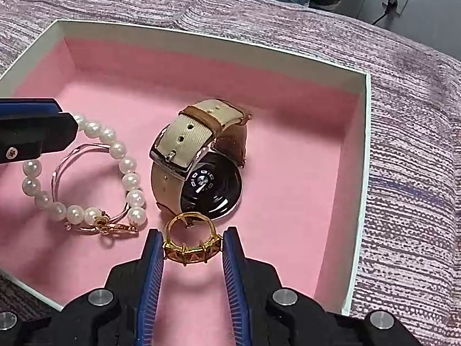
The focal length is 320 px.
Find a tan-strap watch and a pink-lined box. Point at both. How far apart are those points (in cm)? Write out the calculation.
Tan-strap watch: at (205, 126), depth ≈ 12.0 cm
Pink-lined box: at (130, 77), depth ≈ 20.8 cm
Difference across the image ≈ 6.3 cm
Depth difference = 20.8 − 12.0 = 8.8 cm
Distance = √(difference across the image² + depth difference²) = √(6.3² + 8.8²) = 10.8 cm
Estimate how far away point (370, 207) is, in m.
0.152
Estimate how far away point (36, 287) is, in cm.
14.0
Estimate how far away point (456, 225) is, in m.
0.138
